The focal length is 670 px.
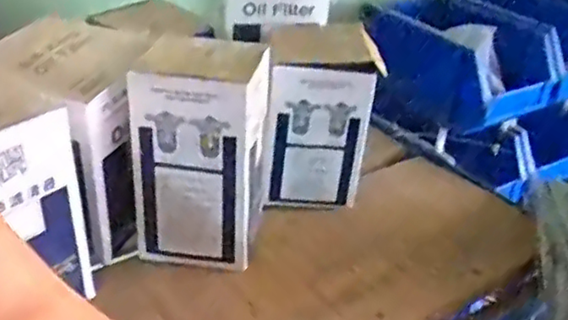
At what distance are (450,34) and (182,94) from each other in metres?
0.515

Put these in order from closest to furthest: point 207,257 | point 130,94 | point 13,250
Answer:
point 13,250
point 130,94
point 207,257

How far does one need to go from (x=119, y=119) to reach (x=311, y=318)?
0.655ft

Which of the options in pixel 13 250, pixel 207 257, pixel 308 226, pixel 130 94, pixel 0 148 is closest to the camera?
pixel 13 250

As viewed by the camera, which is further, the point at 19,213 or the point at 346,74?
the point at 346,74

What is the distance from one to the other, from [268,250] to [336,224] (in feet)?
0.270

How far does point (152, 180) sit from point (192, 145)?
0.046m

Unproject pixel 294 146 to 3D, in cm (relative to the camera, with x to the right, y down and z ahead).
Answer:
(0.9, -1.2, 57.2)

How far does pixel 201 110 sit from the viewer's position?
46.1 cm

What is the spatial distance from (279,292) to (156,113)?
0.527 feet

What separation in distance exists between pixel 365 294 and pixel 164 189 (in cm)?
17.0

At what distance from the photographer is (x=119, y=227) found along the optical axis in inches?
20.74

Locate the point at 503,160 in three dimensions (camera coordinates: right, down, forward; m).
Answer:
(0.326, 0.001, 0.983)

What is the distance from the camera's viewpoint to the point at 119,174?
50.5 centimetres

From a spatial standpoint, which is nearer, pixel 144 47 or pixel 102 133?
pixel 102 133

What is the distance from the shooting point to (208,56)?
0.493 metres

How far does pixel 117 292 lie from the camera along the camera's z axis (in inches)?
19.42

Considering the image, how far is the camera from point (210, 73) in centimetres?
46.2

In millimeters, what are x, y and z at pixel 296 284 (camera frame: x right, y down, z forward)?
(9, 95, 509)

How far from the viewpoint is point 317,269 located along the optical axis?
20.48 inches

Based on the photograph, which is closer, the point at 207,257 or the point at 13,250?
the point at 13,250

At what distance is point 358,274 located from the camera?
508mm

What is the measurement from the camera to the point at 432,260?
556 millimetres
